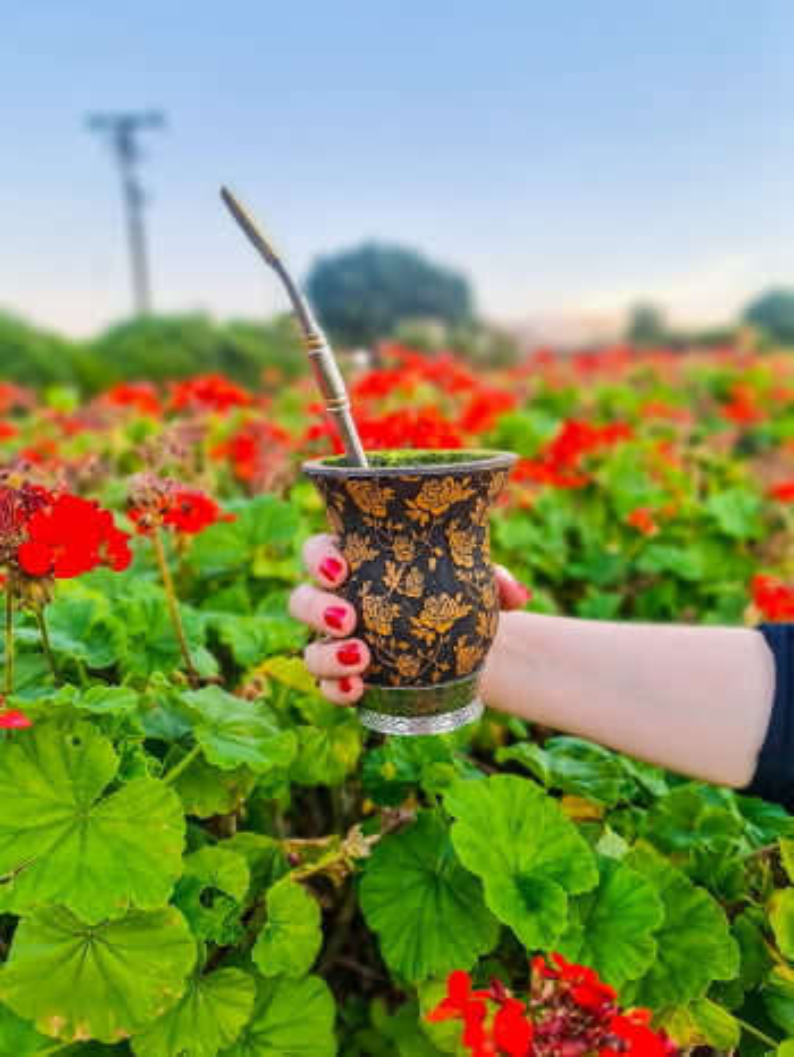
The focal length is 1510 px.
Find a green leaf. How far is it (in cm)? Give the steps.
Location: (425, 903)
Opposite edges: (400, 833), (450, 969)
Span in pixels = √((450 - 400)² + (969 - 833)²) = 145 px
Actual span ≈ 6.3 cm
Depth = focal length · actual span / span in pixels = 1510 · 6.3 / 145 = 65.6 cm
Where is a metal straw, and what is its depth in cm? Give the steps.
Location: (307, 336)
Opposite edges: (227, 189), (368, 463)
Span in pixels = √((368 - 227)² + (463 - 189)²) = 308 px
Actual span ≈ 12.6 cm
Depth = focal length · actual span / span in pixels = 1510 · 12.6 / 308 = 61.8 cm
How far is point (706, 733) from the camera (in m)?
0.712
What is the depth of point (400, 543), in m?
0.616
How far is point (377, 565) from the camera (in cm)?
62.0
